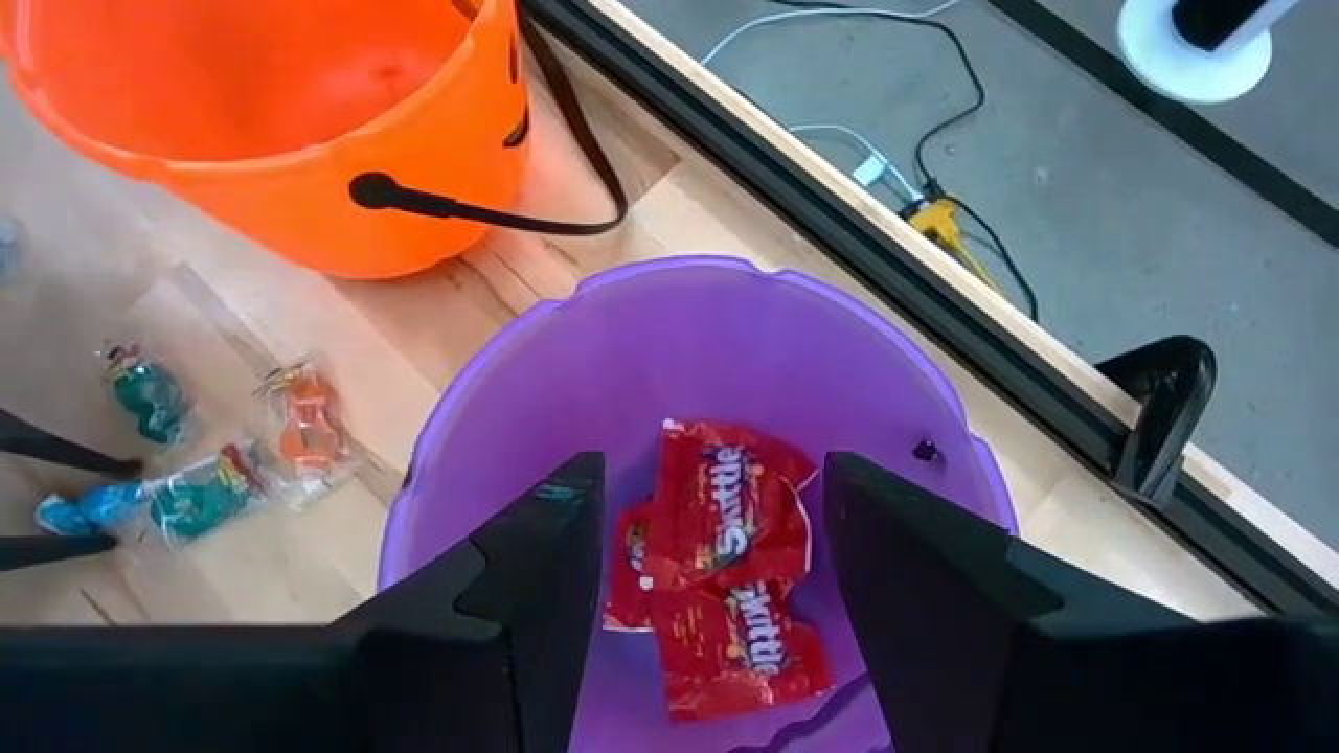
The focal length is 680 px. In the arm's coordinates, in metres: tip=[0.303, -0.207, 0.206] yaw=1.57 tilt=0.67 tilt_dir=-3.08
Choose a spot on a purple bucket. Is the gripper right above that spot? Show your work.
Purple bucket: at (524, 408)
Going straight down, the gripper lands at: (712, 549)
Error right in the image ~ -0.063 m
Error up in the image ~ 0.041 m
Image right, in the arm's axes = (cos(yaw), sin(yaw)) = (cos(1.57), sin(1.57)) = (0.001, 1.000)
Image up, in the arm's axes = (-sin(yaw), cos(yaw)) = (-1.000, 0.001)
Move = error right * image right + error up * image up = -0.063 * (0.001, 1.000) + 0.041 * (-1.000, 0.001) = (-0.041, -0.063) m
Goal = tip + move = (0.303, -0.207) + (-0.041, -0.063) = (0.262, -0.270) m
Length of the move = sqrt((-0.041)**2 + (-0.063)**2) = 0.075 m
Lined up (within 0.02 m)? 0.075 >= 0.02, so no
